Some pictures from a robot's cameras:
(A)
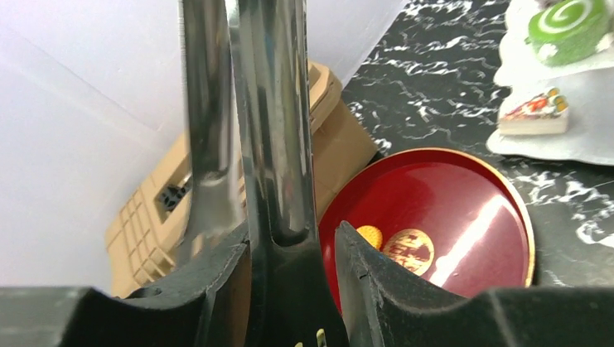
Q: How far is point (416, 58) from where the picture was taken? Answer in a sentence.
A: The distance between the lens and point (416, 58) is 25.8 inches.
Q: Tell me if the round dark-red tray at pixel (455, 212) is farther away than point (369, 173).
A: No
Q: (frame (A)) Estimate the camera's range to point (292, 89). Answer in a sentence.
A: In camera coordinates, point (292, 89) has a depth of 4.1 inches.
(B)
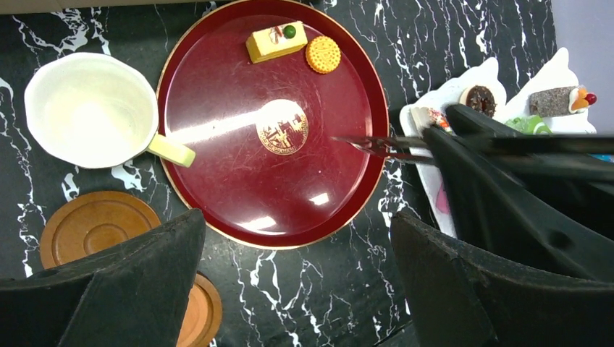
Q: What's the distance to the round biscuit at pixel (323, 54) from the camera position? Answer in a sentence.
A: The round biscuit at pixel (323, 54) appears at a camera distance of 16.1 inches.
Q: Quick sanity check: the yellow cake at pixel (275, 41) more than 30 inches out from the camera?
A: No
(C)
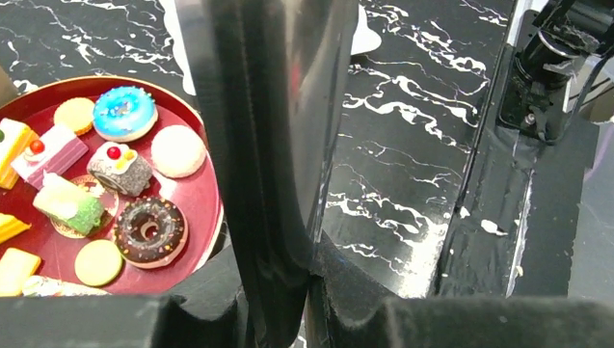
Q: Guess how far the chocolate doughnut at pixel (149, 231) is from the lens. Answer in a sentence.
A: Along the camera's viewing axis, the chocolate doughnut at pixel (149, 231) is 15.5 inches out.
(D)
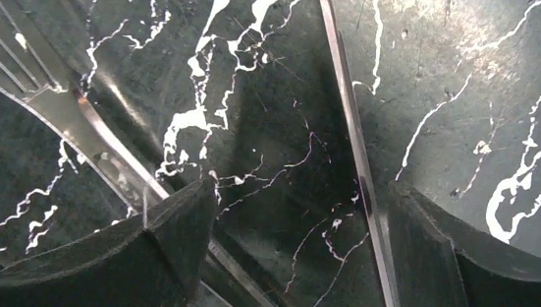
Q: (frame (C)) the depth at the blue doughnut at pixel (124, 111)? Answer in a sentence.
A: Relative to the camera, the blue doughnut at pixel (124, 111) sits at a depth of 17.5 inches.
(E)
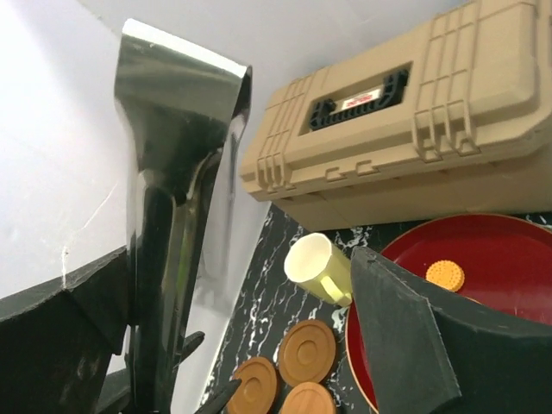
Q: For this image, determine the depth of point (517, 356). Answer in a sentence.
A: The range from the camera to point (517, 356) is 2.1 inches.
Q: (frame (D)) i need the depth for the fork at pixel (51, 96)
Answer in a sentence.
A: Relative to the camera, the fork at pixel (51, 96) sits at a depth of 7.2 inches.
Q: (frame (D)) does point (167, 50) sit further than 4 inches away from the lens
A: Yes
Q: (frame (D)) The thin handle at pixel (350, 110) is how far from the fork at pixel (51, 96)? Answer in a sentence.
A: The Euclidean distance from the fork at pixel (51, 96) to the thin handle at pixel (350, 110) measures 4.8 inches.
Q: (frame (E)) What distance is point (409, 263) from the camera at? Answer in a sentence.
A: Looking through the camera, point (409, 263) is about 22.4 inches away.
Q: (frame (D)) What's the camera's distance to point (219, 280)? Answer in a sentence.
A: The depth of point (219, 280) is 7.6 inches.
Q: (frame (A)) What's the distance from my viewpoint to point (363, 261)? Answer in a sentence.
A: The estimated depth of point (363, 261) from the camera is 3.8 inches.
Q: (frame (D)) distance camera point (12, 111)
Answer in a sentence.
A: The camera is separated from point (12, 111) by 7.4 inches.
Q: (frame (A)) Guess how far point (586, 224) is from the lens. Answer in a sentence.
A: Point (586, 224) has a depth from the camera of 14.6 inches.
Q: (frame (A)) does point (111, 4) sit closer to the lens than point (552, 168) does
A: No
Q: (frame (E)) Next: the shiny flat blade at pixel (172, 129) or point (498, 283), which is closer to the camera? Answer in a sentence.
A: Between the shiny flat blade at pixel (172, 129) and point (498, 283), the one closer to the camera is the shiny flat blade at pixel (172, 129).
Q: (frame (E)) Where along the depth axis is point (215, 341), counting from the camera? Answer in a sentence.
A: Point (215, 341) lies at roughly 30.2 inches from the camera.
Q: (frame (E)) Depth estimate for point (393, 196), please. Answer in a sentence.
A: As far as I can tell, point (393, 196) is 21.7 inches from the camera.
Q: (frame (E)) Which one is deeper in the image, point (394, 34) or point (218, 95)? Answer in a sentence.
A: Between point (218, 95) and point (394, 34), the object deeper in the scene is point (394, 34).
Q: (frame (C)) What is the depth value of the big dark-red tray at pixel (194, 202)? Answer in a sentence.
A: The camera sees the big dark-red tray at pixel (194, 202) at a depth of 17.1 inches.
